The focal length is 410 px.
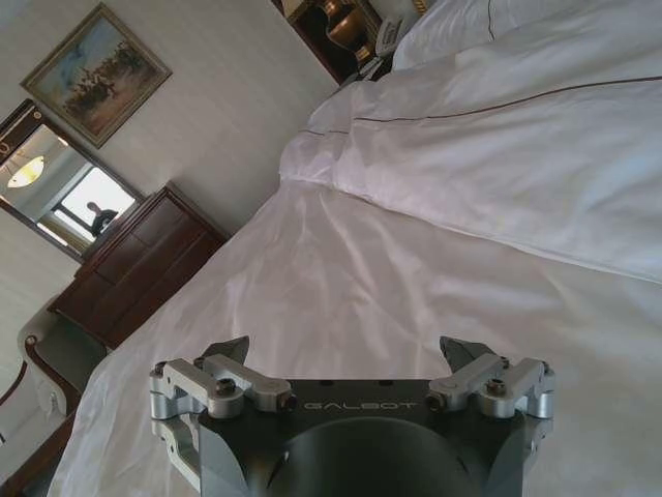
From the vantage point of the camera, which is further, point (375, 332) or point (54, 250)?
point (54, 250)

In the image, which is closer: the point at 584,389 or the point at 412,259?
the point at 584,389

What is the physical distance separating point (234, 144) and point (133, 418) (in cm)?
266.0

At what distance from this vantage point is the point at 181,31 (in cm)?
291.9

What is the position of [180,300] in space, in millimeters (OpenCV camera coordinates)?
(-467, 158, 1290)

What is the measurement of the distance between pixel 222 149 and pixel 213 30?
86.2cm

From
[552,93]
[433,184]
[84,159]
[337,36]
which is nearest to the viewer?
[552,93]

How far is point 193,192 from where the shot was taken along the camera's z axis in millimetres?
3219

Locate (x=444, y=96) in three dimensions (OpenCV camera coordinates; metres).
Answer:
(0.203, -0.268, 0.698)

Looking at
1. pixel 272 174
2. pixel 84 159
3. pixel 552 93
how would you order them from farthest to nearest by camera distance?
1. pixel 272 174
2. pixel 84 159
3. pixel 552 93

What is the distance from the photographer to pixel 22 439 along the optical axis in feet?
9.22

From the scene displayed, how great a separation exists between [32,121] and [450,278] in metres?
3.25

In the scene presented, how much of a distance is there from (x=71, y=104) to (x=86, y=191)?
0.61m

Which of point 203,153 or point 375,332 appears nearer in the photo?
point 375,332

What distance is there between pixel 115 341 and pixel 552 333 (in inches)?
121.51

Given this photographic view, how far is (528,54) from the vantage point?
21.50 inches

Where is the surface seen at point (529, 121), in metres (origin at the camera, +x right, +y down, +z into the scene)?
(0.225, -0.145, 0.448)

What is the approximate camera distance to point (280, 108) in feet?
10.71

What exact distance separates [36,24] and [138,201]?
4.221 feet

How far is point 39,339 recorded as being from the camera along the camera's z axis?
2475mm

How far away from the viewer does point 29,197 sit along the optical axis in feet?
9.33

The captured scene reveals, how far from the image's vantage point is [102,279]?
272.8 centimetres

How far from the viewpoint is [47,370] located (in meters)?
2.52
